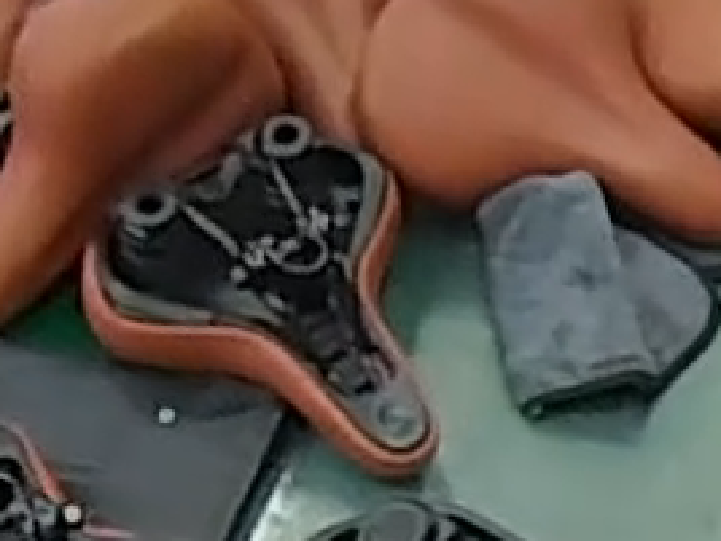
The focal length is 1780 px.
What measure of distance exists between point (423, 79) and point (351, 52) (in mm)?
89

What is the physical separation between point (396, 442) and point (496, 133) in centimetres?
21.7

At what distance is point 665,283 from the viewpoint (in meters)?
1.055

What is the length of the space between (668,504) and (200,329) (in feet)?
0.920

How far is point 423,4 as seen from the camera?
1.069 m

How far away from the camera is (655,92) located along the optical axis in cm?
108.7

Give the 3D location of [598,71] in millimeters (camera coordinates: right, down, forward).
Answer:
(145, -122, 1077)

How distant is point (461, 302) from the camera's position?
3.508 feet

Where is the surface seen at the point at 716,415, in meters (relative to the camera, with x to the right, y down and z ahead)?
(0.202, 0.083, 0.995)

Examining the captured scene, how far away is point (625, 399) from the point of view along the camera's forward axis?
100.9 cm

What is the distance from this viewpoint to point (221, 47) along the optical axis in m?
1.086

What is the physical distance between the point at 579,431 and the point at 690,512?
86 mm

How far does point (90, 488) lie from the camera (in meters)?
1.015

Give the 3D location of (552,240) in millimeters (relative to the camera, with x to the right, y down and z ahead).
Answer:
(115, -18, 1055)

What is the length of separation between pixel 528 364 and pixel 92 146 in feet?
0.937

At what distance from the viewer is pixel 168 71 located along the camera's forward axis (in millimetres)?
1076

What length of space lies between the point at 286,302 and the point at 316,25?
0.708ft

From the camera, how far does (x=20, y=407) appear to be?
1.038m
